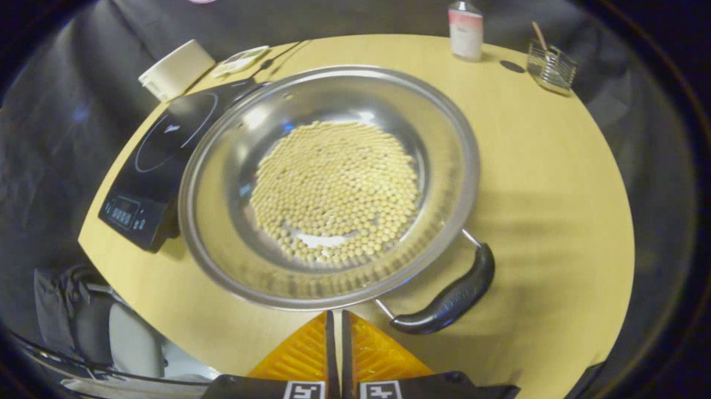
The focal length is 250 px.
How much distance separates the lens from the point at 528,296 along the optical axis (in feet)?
0.547

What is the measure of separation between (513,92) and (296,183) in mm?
386

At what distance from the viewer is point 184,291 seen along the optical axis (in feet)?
0.694

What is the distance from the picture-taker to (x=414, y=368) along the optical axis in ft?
0.241

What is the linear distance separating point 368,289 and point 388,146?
0.174 meters

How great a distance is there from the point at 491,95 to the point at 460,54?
136 millimetres

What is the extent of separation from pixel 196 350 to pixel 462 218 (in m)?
0.306

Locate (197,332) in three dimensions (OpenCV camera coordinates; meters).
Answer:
(-0.175, 0.168, 0.186)

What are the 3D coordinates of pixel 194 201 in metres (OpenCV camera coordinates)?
(-0.158, -0.001, 0.199)

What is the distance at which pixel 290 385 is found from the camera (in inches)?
2.14

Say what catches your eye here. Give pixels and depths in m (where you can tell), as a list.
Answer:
- induction cooktop (156, 160): 0.263 m
- pot (329, 183): 0.245 m
- table (551, 167)

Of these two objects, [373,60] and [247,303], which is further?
[373,60]

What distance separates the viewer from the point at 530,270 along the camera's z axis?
179 mm

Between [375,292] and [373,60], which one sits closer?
[375,292]

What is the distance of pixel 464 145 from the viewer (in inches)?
6.81

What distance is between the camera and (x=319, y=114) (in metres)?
0.274

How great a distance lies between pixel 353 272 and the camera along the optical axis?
0.616 ft

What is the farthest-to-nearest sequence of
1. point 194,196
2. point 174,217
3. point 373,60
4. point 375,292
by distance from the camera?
point 373,60 > point 174,217 > point 194,196 > point 375,292
